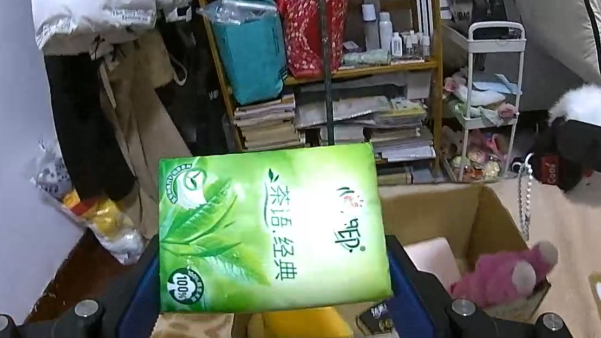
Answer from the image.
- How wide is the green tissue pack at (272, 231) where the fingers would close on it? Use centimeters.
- 4.9 centimetres
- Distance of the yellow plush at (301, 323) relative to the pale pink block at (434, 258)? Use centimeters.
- 14.8 centimetres
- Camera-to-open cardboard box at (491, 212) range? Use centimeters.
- 27.8 centimetres
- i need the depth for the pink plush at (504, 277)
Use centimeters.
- 17.1 centimetres
